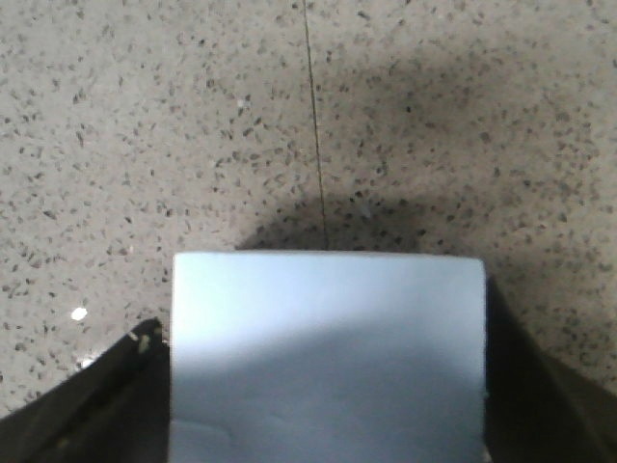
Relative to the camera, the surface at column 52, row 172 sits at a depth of 15.3 cm.
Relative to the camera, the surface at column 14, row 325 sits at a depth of 14.9 cm.
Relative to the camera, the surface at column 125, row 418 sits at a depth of 9.1 cm.
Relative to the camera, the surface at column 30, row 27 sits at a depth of 15.7 cm.
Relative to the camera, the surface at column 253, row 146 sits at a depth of 15.2 cm.
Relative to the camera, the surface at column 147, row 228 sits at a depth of 15.1 cm.
